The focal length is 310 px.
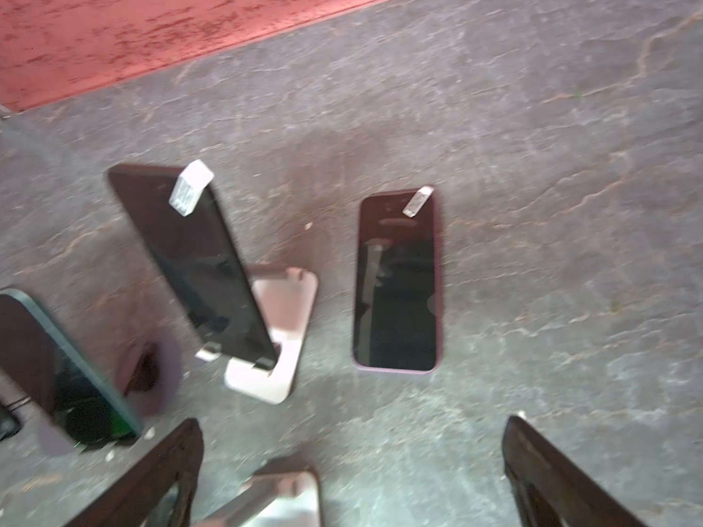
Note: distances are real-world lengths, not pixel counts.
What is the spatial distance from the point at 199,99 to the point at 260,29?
13.3cm

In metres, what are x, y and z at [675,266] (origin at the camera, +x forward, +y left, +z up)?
(0.224, -0.228, -0.002)

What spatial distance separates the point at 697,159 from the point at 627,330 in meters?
0.138

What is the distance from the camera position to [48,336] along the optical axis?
21.9 centimetres

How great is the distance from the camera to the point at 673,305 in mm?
218

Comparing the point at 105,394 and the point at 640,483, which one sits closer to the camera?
the point at 640,483

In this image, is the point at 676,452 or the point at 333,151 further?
the point at 333,151

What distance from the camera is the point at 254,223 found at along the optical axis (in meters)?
0.343

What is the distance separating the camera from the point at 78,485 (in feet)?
0.999

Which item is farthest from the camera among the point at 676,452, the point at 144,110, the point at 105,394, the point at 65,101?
the point at 65,101

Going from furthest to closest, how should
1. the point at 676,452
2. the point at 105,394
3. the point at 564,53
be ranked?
1. the point at 564,53
2. the point at 105,394
3. the point at 676,452

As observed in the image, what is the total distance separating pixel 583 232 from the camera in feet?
0.813

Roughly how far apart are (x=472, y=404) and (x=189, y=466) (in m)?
0.202

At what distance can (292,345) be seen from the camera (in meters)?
0.282

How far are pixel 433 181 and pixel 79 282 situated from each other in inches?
17.42

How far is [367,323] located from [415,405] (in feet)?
0.228

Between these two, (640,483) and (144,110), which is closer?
(640,483)

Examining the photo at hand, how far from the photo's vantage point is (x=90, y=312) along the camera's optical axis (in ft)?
1.222

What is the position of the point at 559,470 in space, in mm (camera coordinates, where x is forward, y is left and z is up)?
(73, -47, -44)

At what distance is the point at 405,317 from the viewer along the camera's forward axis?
0.852 feet

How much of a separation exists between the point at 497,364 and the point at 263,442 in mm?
199

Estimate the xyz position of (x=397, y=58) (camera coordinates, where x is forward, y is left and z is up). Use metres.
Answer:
(0.357, -0.052, 0.217)

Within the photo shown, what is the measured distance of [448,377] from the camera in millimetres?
244
